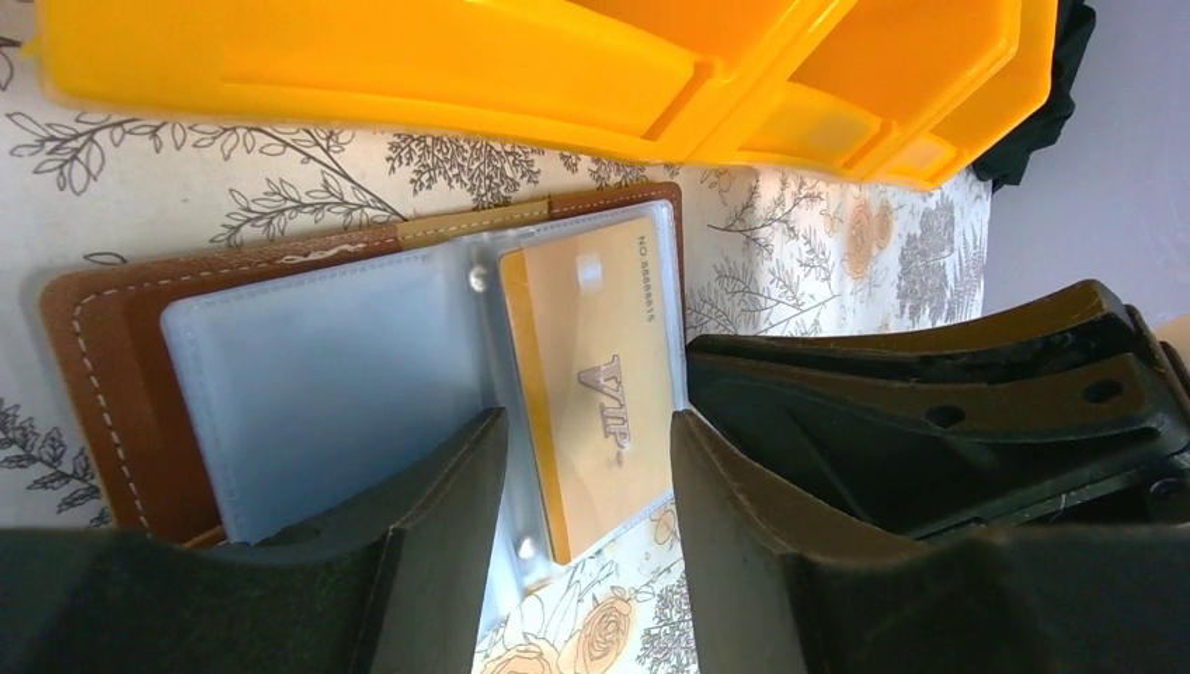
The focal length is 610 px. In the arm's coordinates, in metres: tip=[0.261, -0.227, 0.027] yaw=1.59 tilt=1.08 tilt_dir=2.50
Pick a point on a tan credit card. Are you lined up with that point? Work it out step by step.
Tan credit card: at (584, 295)
Going straight down, the gripper lands at: (561, 413)
Error right in the image ~ 0.007 m
Error up in the image ~ 0.031 m
Image right, in the arm's axes = (cos(yaw), sin(yaw)) = (cos(1.59), sin(1.59)) = (-0.019, 1.000)
Image up, in the arm's axes = (-sin(yaw), cos(yaw)) = (-1.000, -0.019)
Move = error right * image right + error up * image up = 0.007 * (-0.019, 1.000) + 0.031 * (-1.000, -0.019) = (-0.031, 0.006) m
New position = tip + move = (0.261, -0.227) + (-0.031, 0.006) = (0.230, -0.221) m
Length of the move = sqrt((-0.031)**2 + 0.006**2) = 0.032 m
Lined up (within 0.02 m)? 0.032 >= 0.02, so no
